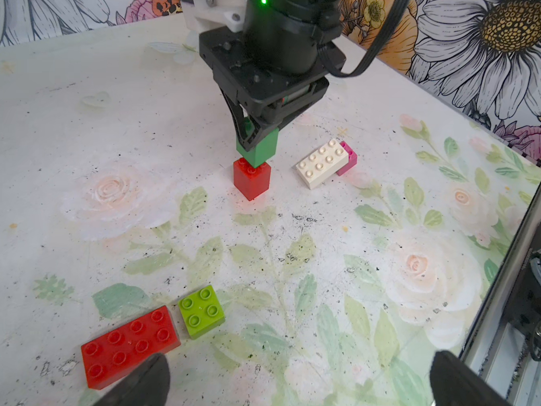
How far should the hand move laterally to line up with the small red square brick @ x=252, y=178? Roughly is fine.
Left: 2 inches
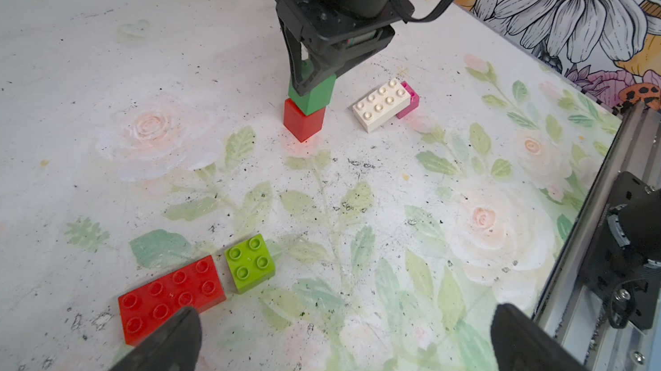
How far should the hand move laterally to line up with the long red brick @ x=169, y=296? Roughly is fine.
Left: 5 inches
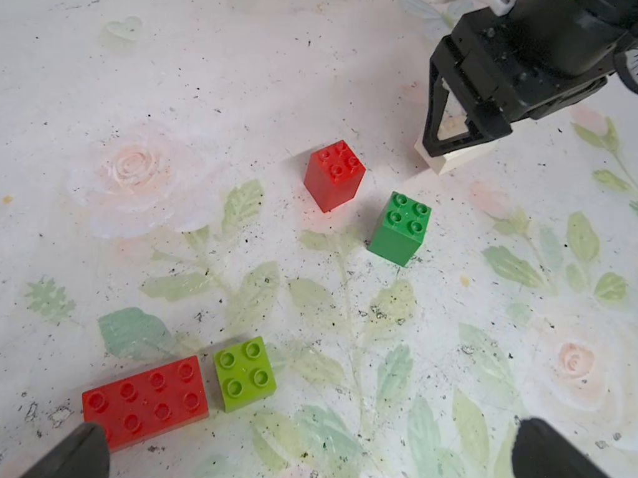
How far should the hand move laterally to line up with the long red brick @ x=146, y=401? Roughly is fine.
Left: 4 inches
